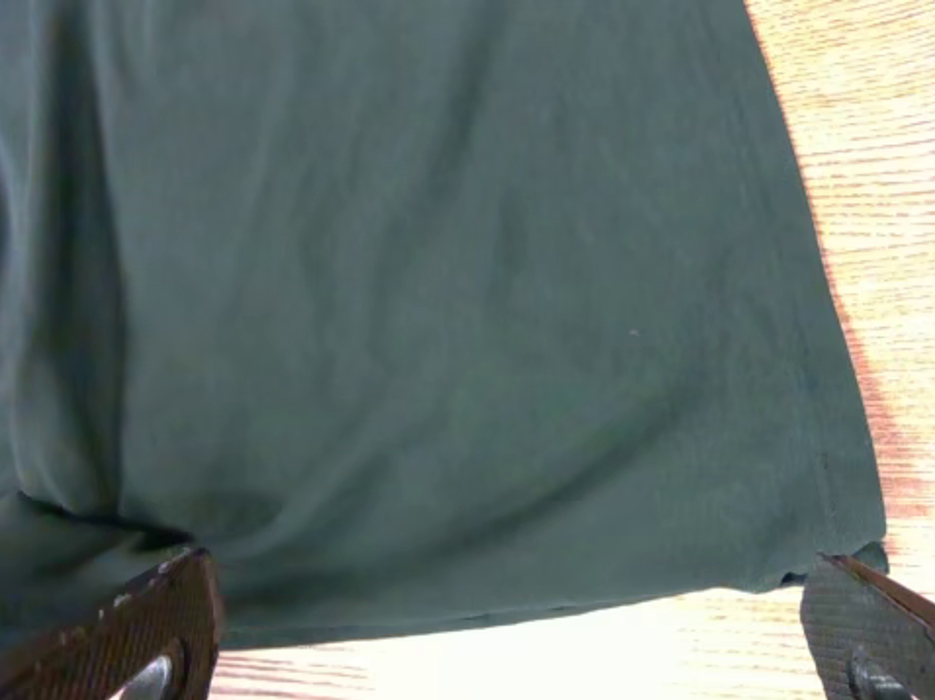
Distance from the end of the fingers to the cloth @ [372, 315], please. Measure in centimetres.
20.4
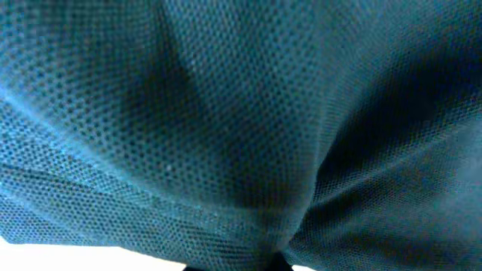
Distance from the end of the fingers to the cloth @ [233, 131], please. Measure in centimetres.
4.8
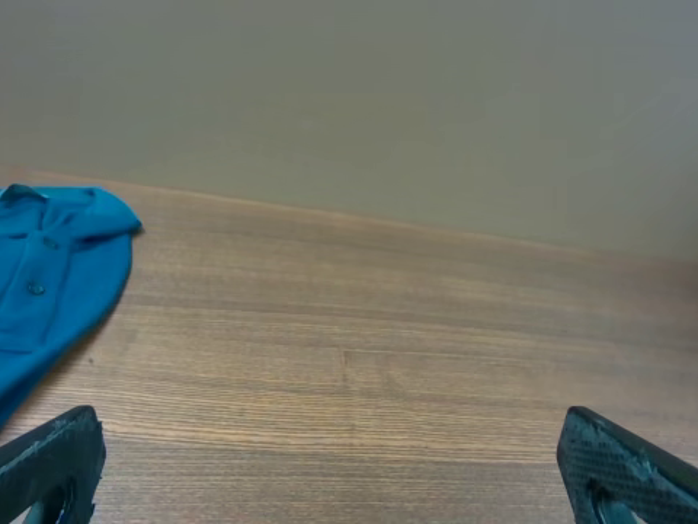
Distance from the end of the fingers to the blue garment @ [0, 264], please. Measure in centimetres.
37.7
